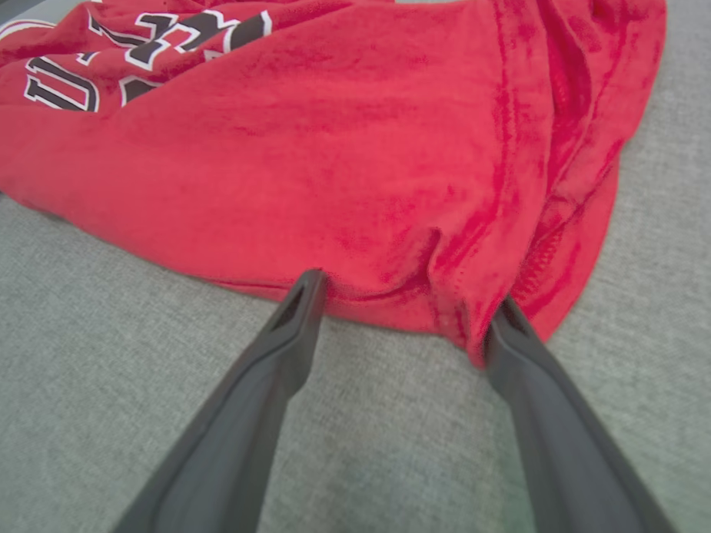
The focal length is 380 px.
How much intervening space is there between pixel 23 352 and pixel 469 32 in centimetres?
20.2

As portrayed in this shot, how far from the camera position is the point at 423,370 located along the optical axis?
98 mm

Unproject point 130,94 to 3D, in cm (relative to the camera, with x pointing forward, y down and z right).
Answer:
(19.0, -8.3, -10.7)

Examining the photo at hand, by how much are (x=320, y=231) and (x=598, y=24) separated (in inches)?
5.62

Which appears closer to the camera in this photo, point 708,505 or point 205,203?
point 708,505

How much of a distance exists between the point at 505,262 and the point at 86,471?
131mm

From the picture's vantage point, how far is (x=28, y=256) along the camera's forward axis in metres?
0.168

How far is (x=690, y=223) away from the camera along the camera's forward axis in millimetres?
97

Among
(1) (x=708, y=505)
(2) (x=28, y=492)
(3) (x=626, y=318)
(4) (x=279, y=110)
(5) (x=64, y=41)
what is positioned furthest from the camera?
(5) (x=64, y=41)

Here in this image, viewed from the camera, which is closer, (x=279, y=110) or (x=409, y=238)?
(x=409, y=238)

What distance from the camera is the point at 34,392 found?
13.4cm

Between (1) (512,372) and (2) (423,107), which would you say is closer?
(1) (512,372)

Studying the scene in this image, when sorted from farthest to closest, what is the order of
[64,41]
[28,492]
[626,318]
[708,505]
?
[64,41], [28,492], [626,318], [708,505]

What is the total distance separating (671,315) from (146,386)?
150 mm

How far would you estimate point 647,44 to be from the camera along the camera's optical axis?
12.8 centimetres

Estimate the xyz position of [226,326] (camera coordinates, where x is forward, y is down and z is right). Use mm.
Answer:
(123, 19, -40)

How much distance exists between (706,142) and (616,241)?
0.056 m

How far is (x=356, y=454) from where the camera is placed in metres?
0.093

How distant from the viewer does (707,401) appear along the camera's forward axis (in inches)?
2.98

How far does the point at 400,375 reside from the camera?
0.099 m

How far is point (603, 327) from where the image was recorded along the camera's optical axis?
9.0 cm

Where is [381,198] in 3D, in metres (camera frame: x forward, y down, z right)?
(0.123, -0.023, 0.009)

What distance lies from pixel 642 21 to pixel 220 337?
0.196 meters
